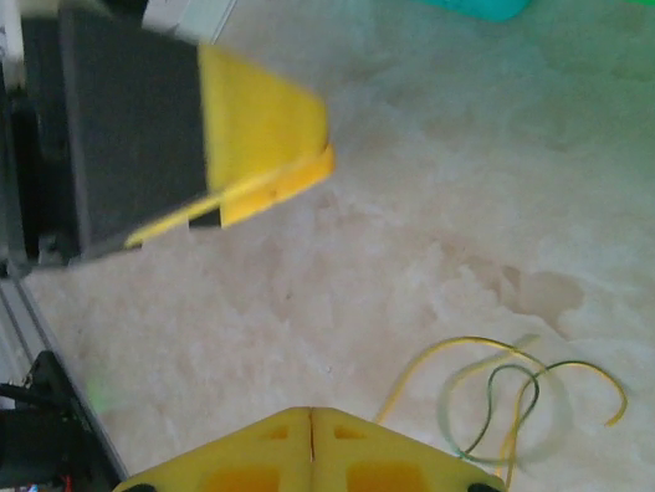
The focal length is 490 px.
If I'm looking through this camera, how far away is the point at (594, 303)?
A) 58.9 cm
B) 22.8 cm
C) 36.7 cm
B
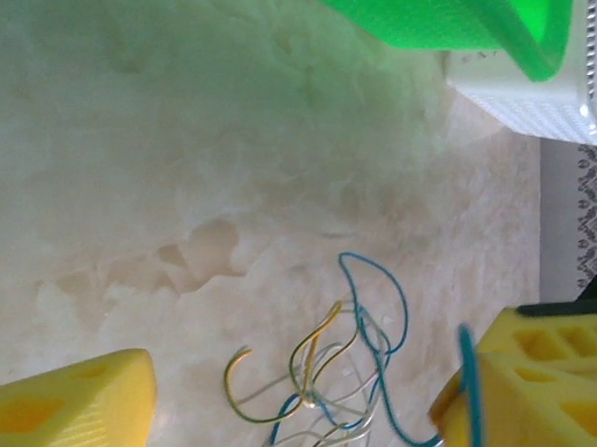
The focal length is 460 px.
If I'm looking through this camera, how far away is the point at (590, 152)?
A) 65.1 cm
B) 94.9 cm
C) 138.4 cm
A
